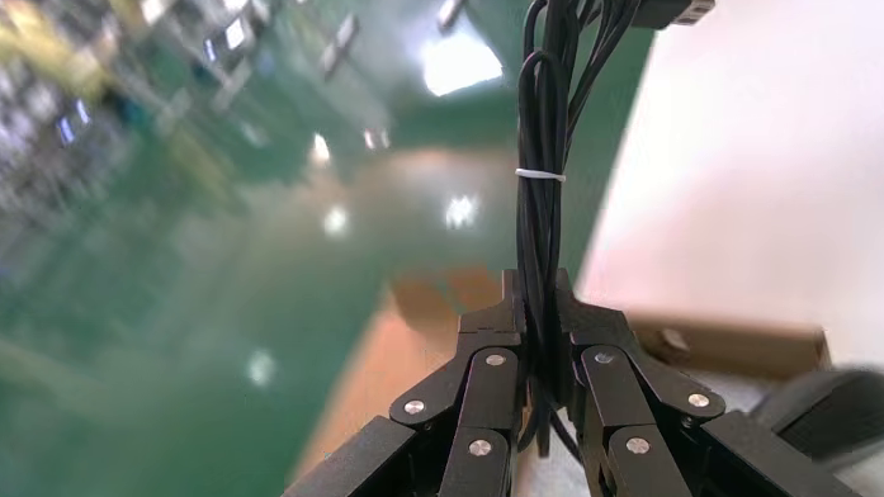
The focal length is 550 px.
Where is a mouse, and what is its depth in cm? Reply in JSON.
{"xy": [841, 410], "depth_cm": 25.0}
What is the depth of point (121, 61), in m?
2.815
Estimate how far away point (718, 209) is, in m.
0.418
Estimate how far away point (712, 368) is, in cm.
34.7
